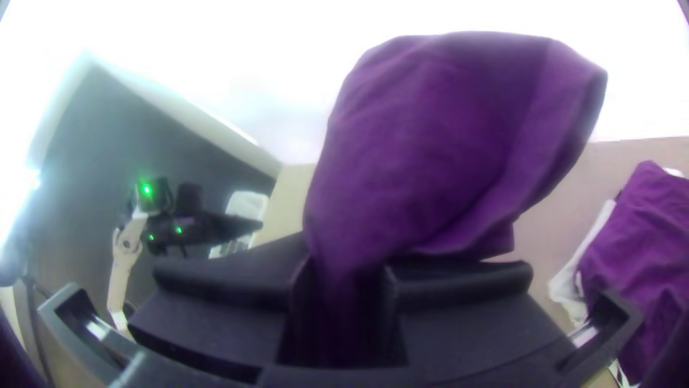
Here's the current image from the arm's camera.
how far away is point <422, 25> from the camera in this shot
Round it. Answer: 36 cm.
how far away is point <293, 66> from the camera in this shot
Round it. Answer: 57 cm.
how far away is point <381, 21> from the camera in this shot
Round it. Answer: 38 cm.
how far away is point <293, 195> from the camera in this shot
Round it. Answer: 78 cm.
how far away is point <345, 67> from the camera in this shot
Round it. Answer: 52 cm.
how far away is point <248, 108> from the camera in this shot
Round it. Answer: 86 cm.
